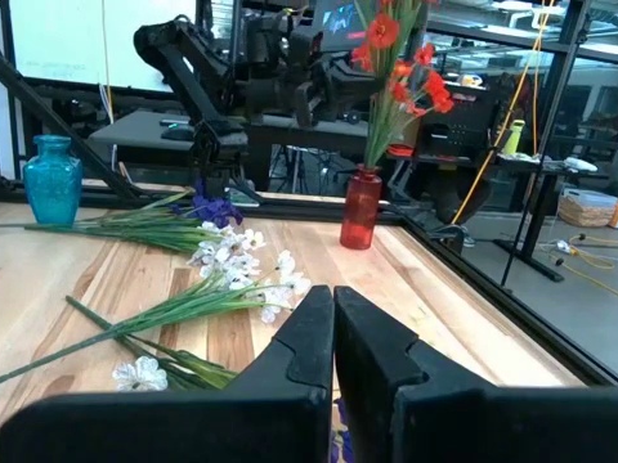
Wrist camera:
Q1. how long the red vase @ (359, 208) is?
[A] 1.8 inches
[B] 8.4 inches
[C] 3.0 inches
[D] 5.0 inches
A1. D

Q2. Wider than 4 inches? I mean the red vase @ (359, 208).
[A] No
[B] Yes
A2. A

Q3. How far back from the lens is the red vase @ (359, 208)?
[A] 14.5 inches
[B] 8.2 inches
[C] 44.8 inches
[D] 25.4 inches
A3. D

